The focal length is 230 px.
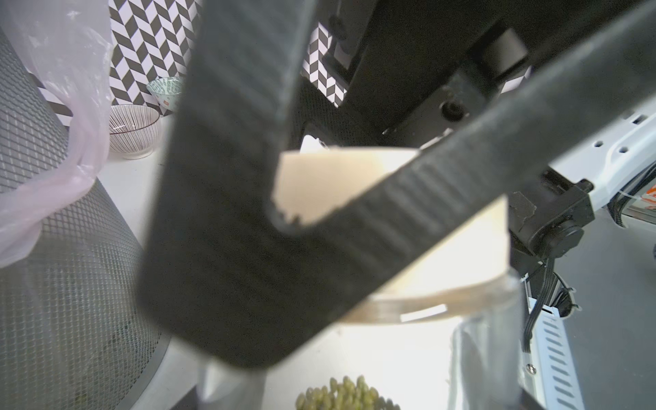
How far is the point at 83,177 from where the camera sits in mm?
117

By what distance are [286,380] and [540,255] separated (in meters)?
0.271

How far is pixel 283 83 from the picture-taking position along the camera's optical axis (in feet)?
0.107

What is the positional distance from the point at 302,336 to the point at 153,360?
27.4cm

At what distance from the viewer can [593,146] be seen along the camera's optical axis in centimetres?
21.0

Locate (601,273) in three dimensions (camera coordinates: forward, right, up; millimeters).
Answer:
(353, 402, -82)

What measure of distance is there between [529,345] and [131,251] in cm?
40.9

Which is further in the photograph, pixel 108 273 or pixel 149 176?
pixel 149 176

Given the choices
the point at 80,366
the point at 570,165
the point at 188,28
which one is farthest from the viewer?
the point at 188,28

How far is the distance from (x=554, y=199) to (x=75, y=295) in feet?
1.250

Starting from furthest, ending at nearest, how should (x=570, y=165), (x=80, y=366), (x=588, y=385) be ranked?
(x=588, y=385), (x=570, y=165), (x=80, y=366)

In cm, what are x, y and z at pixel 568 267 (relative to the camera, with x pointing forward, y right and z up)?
(35.1, 34.6, -7.4)

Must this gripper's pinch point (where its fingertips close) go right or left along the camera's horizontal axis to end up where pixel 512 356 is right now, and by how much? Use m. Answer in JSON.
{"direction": "right", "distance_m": 0.043}

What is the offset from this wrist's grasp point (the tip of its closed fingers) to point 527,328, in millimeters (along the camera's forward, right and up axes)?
(163, 208, -68)

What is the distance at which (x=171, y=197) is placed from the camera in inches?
1.30

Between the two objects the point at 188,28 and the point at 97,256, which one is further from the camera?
the point at 188,28

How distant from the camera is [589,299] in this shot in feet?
1.042

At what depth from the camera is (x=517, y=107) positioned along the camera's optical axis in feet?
0.106

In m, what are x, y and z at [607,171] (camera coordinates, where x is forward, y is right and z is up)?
(0.206, 0.240, 0.039)

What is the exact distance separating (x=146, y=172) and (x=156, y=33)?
31.4cm

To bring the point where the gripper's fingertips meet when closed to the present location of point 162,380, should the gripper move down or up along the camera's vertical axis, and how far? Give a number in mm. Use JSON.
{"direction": "down", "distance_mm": 90}

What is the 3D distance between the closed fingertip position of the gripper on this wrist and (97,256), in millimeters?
182

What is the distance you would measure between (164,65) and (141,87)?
0.238ft

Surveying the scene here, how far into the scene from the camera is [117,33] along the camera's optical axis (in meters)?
0.440

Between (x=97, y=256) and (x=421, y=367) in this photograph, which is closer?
(x=421, y=367)

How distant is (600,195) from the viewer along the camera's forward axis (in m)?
0.214

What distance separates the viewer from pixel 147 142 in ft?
1.454
